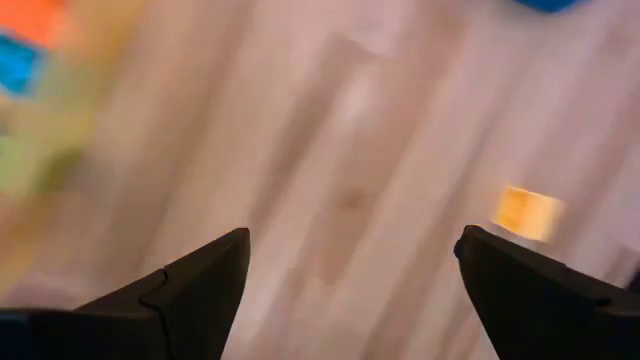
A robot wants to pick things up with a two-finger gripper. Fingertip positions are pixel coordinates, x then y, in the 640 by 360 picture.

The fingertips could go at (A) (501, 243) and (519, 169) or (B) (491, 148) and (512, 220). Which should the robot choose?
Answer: A

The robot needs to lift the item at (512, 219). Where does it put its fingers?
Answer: [[504, 237], [526, 178]]

